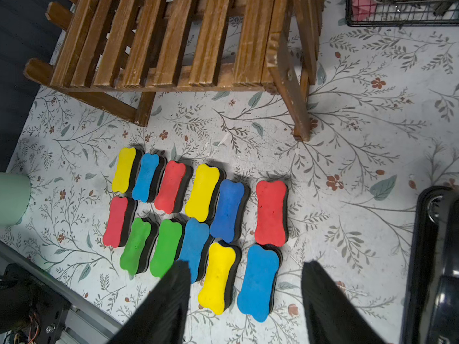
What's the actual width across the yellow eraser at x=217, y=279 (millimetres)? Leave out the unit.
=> 37
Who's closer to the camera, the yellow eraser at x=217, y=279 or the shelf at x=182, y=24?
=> shelf
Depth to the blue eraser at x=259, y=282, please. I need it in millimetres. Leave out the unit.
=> 252
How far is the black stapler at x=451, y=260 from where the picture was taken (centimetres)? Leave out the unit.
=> 16.8
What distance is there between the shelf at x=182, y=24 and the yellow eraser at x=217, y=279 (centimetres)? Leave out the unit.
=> 26.7
